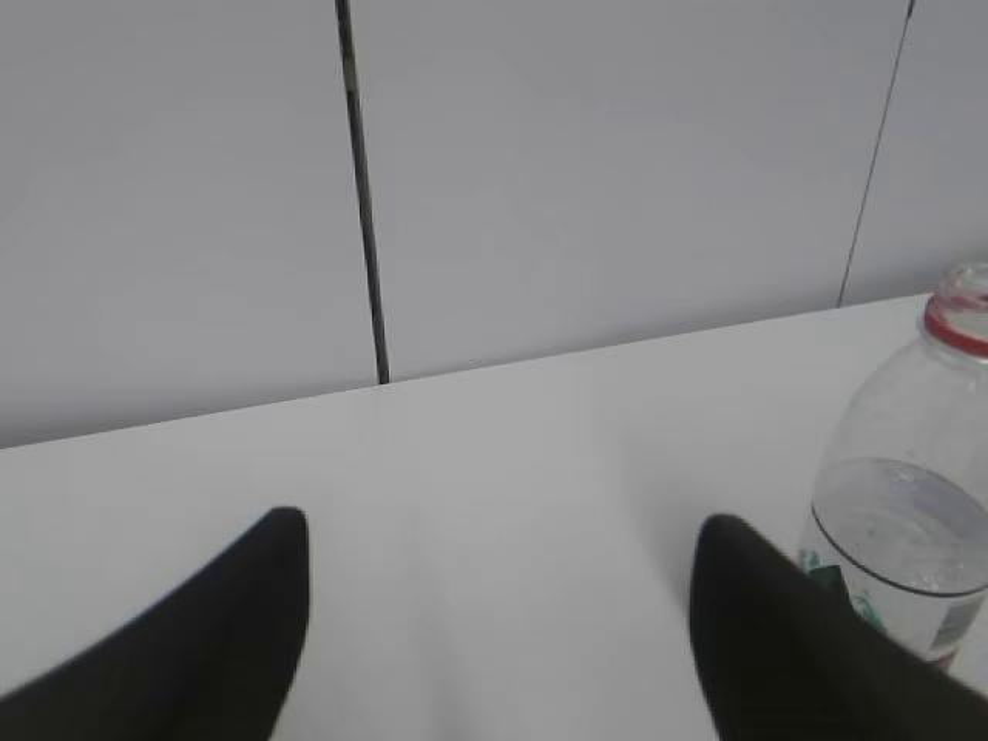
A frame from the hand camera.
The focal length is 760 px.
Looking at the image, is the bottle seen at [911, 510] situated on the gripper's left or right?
right
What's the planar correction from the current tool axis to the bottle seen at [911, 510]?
right: 12.8cm, then down: 6.2cm
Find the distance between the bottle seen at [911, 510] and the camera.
24.0cm
